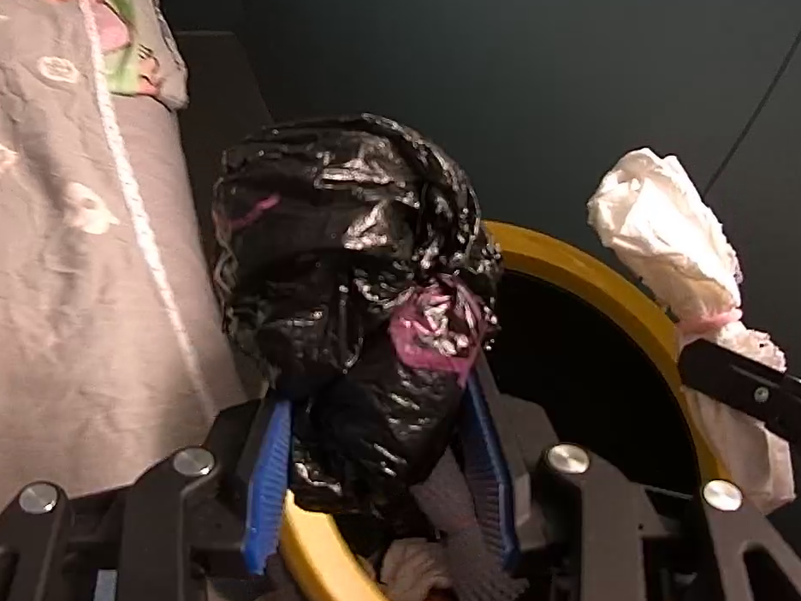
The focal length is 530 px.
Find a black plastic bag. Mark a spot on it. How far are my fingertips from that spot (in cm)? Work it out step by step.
Where the fingertips would meet: at (375, 368), depth ≈ 13.1 cm
Black plastic bag: at (360, 262), depth ≈ 8.9 cm
Ahead = object depth - fingertip depth = 8.9 - 13.1 = -4.2 cm
Right of the fingertips ≈ -0.2 cm
Down from the fingertips ≈ -3.0 cm
Total distance = √(ahead² + right² + down²) = √((-4.2)² + (-0.2)² + (-3.0)²) = 5.2 cm
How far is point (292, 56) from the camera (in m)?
1.162
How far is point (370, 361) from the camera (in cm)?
9.3
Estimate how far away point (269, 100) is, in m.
1.337
